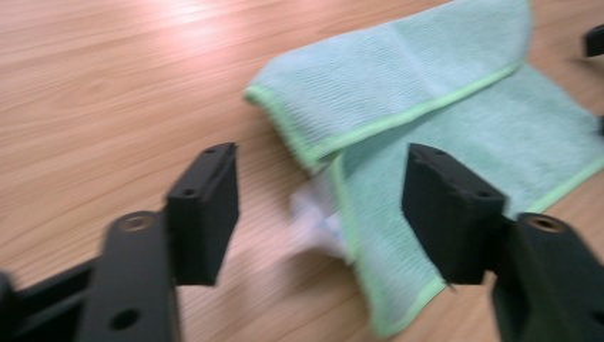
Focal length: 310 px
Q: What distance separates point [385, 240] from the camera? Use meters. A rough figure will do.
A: 0.16
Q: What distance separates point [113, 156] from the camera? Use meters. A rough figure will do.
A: 0.16
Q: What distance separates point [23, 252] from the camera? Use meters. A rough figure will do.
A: 0.13
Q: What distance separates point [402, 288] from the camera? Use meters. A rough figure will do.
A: 0.14
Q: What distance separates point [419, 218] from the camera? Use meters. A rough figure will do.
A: 0.09
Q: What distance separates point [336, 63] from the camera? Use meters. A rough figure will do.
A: 0.18
